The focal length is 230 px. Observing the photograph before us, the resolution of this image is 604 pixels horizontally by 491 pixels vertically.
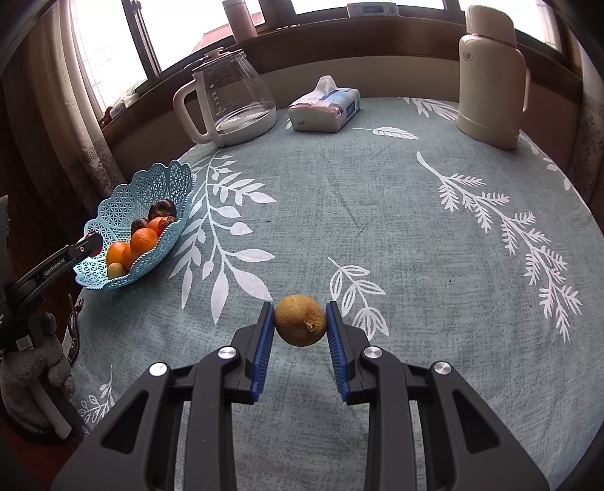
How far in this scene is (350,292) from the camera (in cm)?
16.7

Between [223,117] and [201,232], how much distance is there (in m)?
0.289

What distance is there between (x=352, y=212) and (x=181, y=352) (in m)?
0.198

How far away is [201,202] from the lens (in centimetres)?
30.0

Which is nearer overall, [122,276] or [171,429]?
[171,429]

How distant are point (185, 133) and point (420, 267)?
0.814m

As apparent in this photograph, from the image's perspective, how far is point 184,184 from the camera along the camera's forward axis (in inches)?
11.27

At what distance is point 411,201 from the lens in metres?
0.208

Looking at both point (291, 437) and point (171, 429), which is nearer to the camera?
point (171, 429)

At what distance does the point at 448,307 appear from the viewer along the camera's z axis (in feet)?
0.450

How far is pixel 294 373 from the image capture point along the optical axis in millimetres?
136

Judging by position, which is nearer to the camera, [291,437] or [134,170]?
[291,437]

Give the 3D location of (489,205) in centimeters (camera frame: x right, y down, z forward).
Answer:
(19.6, -4.6, 17.8)

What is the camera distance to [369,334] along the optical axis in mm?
143

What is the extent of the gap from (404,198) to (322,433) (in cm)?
21.3

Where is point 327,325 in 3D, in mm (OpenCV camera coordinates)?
(14, 38, 113)

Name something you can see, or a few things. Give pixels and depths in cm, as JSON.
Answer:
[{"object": "brownish-yellow round fruit", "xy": [300, 320], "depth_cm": 10.8}, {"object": "basket", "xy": [113, 211], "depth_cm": 28.4}, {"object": "teal leaf-print tablecloth", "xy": [377, 211], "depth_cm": 21.1}]

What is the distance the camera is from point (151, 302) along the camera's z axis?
0.201 m
